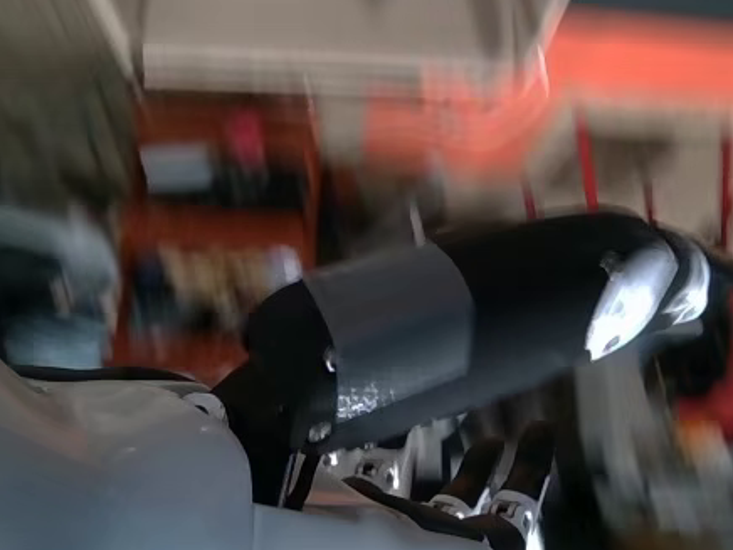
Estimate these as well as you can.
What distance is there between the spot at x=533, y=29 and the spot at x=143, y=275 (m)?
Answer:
1.38
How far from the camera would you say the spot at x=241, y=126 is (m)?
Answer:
1.43
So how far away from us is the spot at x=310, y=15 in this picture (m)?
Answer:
0.31
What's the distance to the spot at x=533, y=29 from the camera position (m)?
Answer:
0.32
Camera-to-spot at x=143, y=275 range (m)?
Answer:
1.56
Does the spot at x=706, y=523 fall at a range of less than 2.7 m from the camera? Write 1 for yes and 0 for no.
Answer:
0
